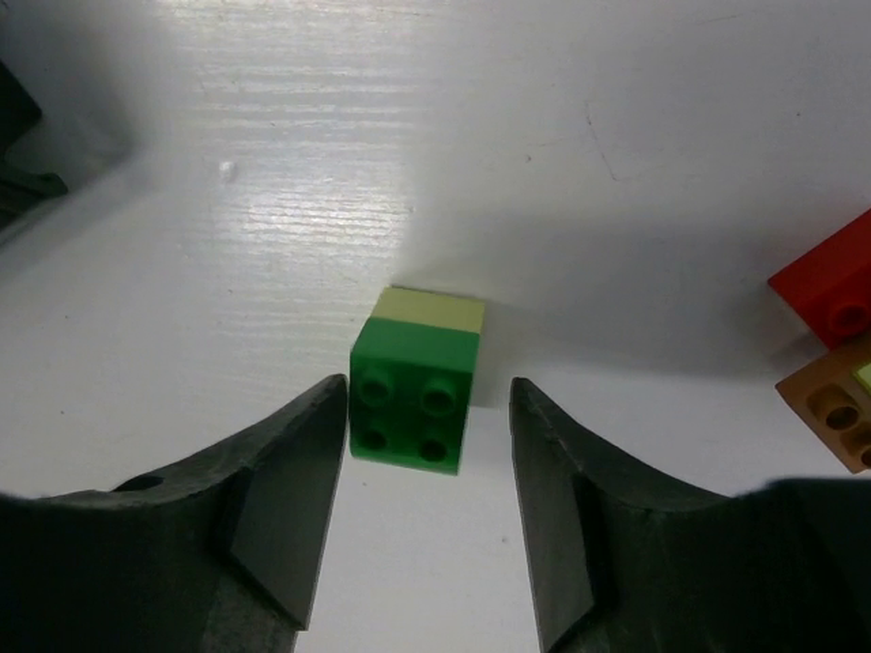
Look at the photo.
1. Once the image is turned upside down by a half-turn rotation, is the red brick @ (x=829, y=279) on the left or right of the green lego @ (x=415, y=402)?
Left
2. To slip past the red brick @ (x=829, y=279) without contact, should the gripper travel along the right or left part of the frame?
Left
